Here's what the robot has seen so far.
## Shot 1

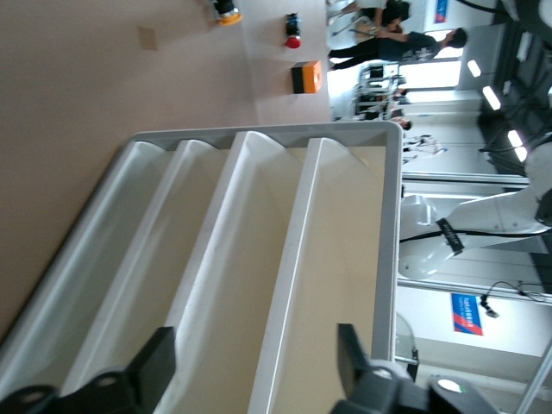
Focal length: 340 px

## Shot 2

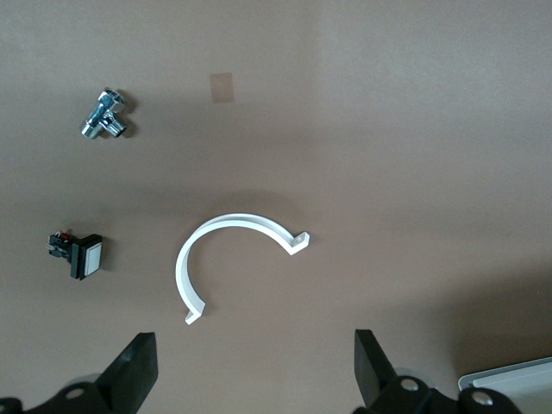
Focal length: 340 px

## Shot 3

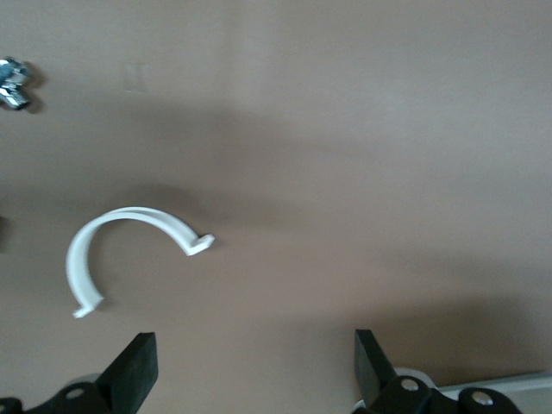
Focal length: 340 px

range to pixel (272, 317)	43.4 cm
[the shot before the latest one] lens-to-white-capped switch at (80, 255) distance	40.0 cm
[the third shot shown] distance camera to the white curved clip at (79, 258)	40.1 cm
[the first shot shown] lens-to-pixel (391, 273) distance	21.2 cm
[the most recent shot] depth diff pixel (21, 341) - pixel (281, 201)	6.8 cm
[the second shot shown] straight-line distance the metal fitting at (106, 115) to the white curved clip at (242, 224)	18.8 cm
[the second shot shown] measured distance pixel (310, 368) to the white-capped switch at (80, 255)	34.4 cm
